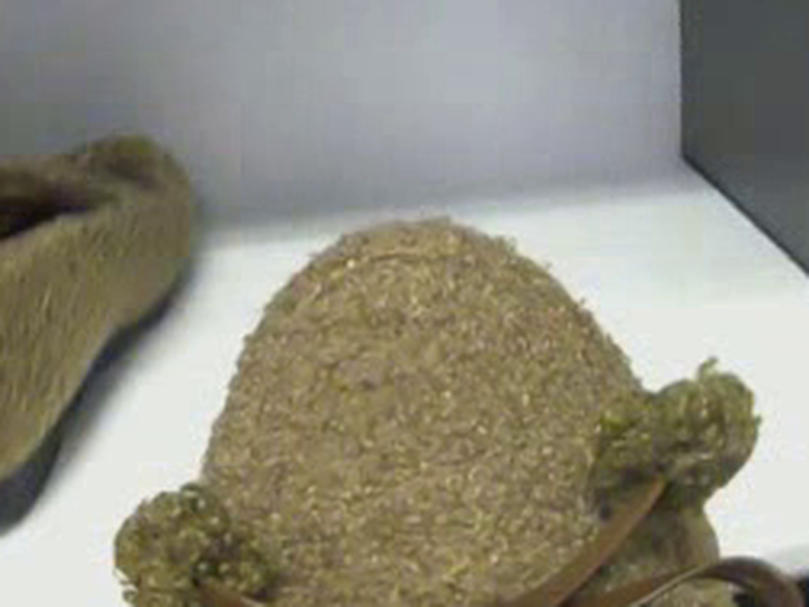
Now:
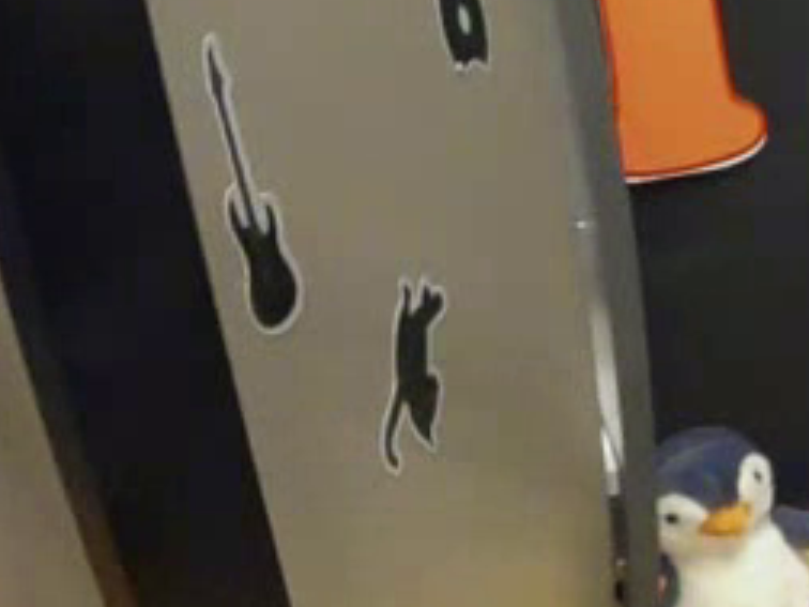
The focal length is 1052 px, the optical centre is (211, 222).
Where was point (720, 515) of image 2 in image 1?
out of view
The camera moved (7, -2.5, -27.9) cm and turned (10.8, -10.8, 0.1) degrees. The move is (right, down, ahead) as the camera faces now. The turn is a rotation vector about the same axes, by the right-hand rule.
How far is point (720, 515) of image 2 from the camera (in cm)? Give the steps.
Same point in image 1: out of view, so can't triangulate
Depth by eye ≈ 70.9 cm
